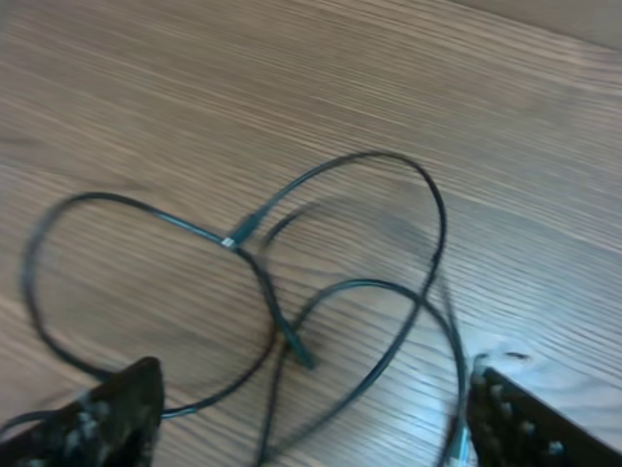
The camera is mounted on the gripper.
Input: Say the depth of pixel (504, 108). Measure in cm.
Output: ~33.0 cm
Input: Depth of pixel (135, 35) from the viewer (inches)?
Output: ~15.1 in
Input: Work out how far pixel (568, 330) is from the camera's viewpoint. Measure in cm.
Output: ~28.3 cm
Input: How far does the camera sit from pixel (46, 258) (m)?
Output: ~0.335 m
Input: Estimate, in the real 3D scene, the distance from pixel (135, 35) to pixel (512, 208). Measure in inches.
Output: ~14.0 in
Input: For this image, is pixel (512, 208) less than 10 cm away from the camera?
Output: Nope
